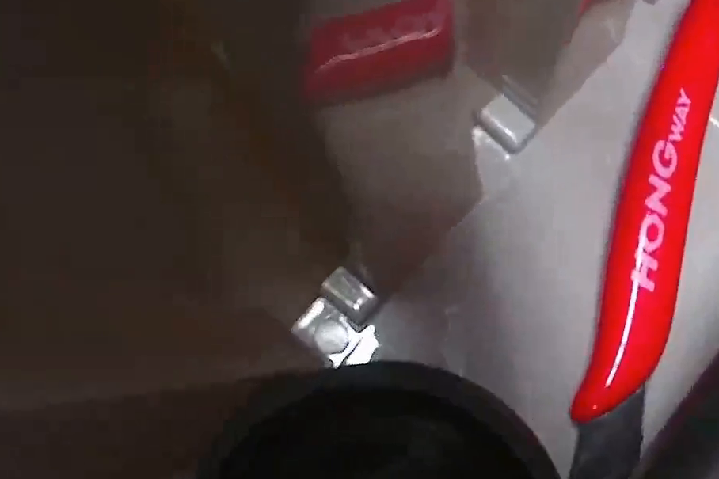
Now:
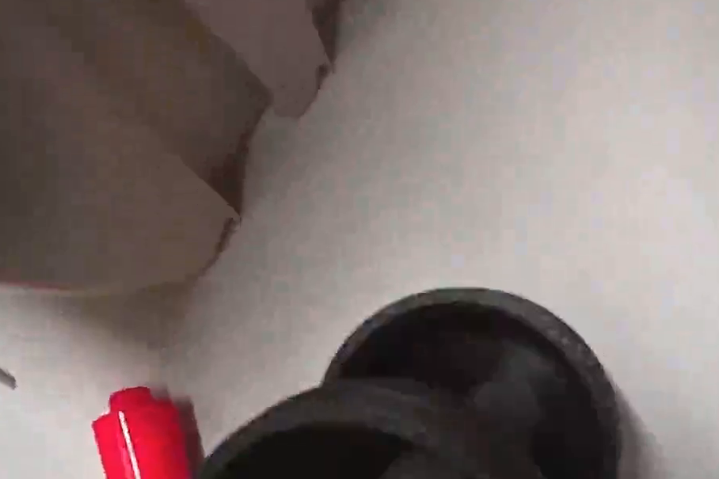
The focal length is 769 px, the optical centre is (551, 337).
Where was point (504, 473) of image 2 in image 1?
moved
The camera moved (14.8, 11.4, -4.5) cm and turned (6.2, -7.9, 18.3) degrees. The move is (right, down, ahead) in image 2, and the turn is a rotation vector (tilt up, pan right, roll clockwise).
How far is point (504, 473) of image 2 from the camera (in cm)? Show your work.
Same point in image 1: it moved, so can't triangulate
Depth ≈ 11.7 cm
